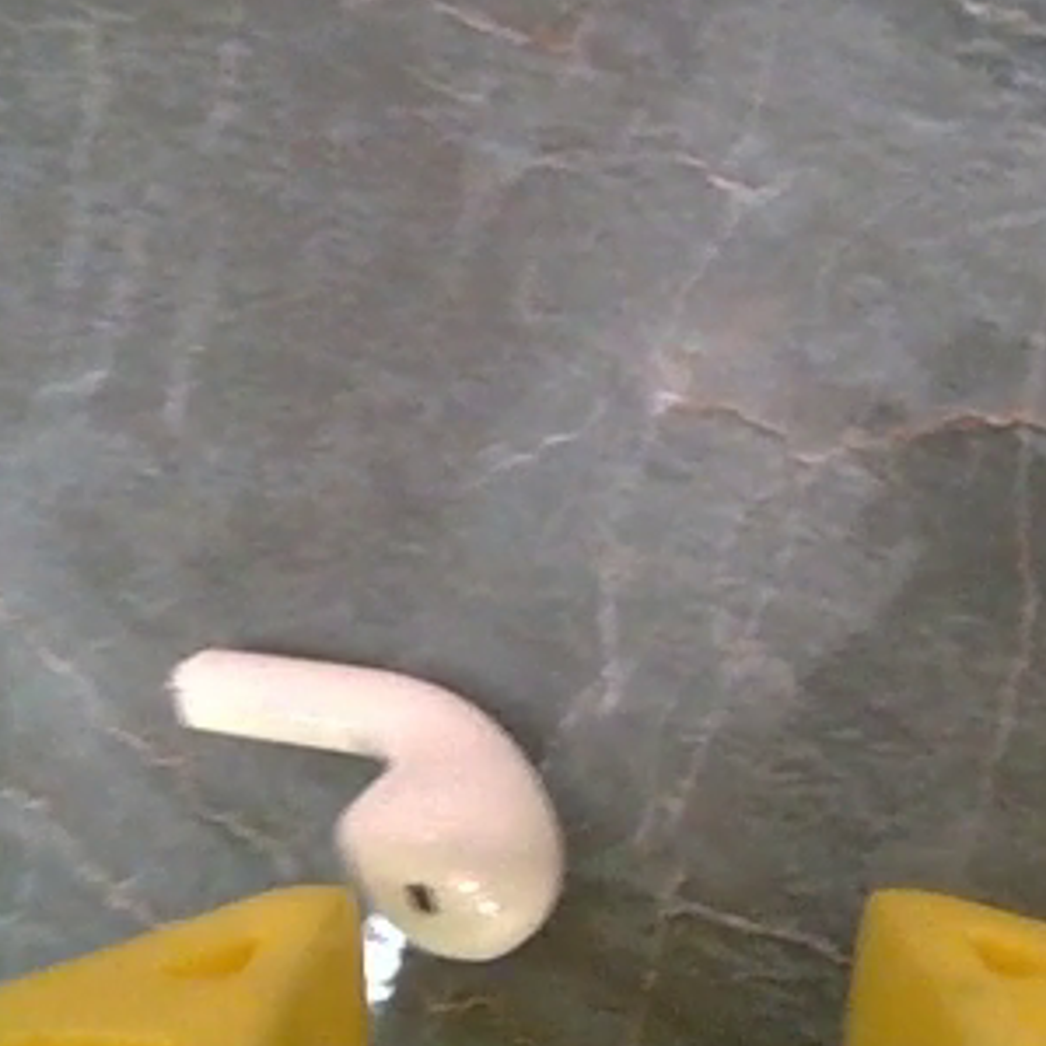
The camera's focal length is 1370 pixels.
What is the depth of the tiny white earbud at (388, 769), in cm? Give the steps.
Real size ≈ 2.9 cm
Edges: (269, 654), (545, 922)
Apparent size = sqrt((545 - 269)^2 + (922 - 654)^2) = 385 px
Depth = focal length * real size / apparent size = 1370 * 2.9 / 385 = 10.3 cm
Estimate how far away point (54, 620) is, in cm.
11.4
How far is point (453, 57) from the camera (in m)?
0.105
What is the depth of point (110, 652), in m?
0.112
